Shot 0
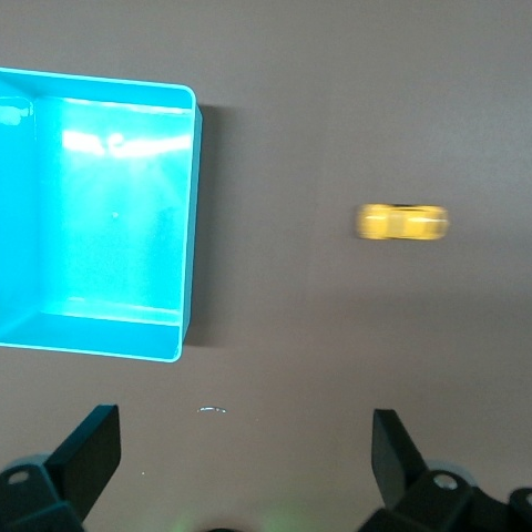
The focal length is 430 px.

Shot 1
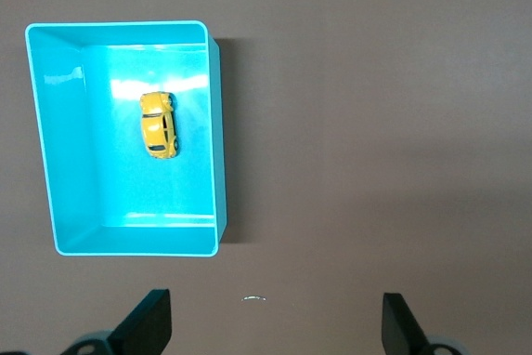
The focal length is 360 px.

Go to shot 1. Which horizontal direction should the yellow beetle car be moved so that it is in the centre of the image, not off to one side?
Right.
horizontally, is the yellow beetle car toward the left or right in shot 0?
Right.
